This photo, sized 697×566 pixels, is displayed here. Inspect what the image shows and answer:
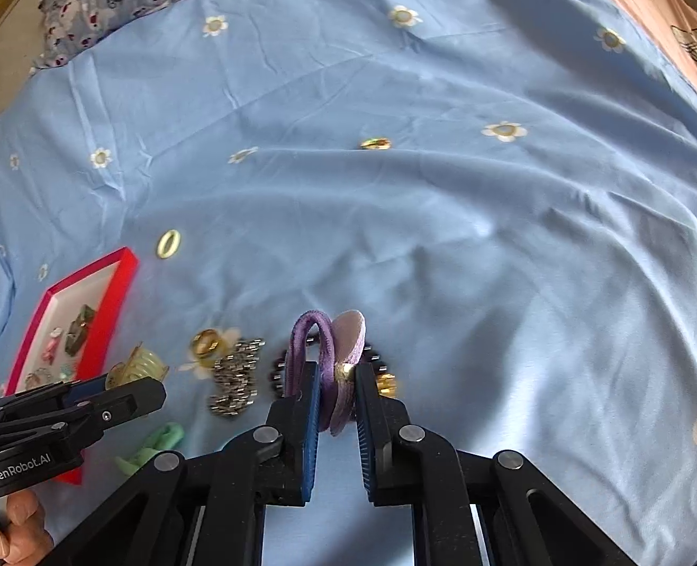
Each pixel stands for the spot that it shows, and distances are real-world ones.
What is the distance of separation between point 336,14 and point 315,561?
2.026 ft

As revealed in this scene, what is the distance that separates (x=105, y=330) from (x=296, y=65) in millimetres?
452

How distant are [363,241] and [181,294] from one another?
0.566 feet

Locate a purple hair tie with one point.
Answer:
(327, 346)

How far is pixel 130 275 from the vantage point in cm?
32.8

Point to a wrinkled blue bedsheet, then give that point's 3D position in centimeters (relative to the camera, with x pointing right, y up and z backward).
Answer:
(433, 220), at (5.9, 4.3, -21.8)

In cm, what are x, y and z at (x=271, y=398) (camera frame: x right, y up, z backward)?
(-4.3, -6.5, -17.1)

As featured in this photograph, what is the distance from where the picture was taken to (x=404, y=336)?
0.169m

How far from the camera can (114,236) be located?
0.461 meters

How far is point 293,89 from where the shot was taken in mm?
426

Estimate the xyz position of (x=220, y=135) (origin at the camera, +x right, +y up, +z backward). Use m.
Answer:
(-0.201, 0.238, -0.454)

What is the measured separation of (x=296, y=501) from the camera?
2.50 inches

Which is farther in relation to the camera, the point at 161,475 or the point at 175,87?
the point at 175,87

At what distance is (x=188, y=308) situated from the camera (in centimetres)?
25.3

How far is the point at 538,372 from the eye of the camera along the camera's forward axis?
126 mm

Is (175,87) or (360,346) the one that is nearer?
(360,346)

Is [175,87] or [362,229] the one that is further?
[175,87]

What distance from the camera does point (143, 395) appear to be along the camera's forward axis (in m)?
0.138

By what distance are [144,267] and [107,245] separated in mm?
219
